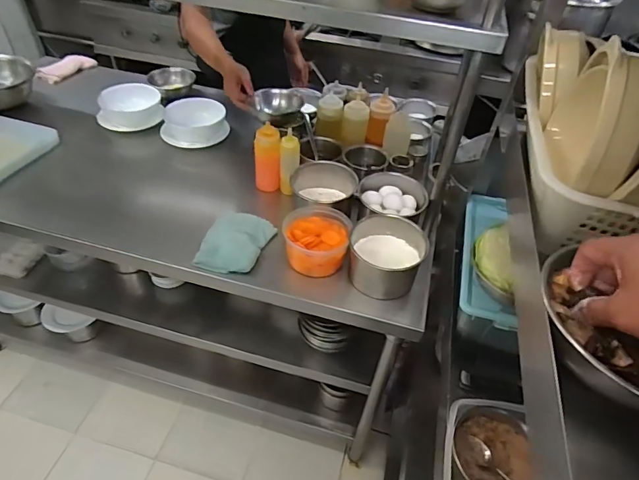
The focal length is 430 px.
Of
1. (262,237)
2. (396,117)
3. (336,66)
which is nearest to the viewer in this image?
(262,237)

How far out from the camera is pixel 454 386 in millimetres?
740

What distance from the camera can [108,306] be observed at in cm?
135.4

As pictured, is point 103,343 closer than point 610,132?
No

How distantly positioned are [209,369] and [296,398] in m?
0.359

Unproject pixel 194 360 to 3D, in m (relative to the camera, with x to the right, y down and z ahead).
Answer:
(-0.469, 0.452, 1.601)

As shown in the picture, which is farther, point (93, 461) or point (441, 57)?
point (441, 57)

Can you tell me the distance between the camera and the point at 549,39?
0.531 m

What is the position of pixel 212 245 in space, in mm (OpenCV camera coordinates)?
(-236, 12, 940)

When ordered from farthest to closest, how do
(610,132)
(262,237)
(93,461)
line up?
(93,461) → (262,237) → (610,132)

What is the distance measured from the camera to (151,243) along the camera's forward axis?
4.381 feet

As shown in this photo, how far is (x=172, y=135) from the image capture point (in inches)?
49.86

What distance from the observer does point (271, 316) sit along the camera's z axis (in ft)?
4.562

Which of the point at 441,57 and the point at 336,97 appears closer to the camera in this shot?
the point at 336,97

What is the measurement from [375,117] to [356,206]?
0.927 ft

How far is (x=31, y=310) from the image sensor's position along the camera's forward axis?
4.791 ft

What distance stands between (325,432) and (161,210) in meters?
0.906

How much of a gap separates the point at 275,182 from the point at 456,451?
0.725 metres

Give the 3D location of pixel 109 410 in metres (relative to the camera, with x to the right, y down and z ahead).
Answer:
(-0.712, 0.578, 1.447)

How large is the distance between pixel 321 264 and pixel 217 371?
962 mm

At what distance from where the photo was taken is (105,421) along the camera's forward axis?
1438 millimetres

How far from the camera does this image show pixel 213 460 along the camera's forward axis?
4.744 feet

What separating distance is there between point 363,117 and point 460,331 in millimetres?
638
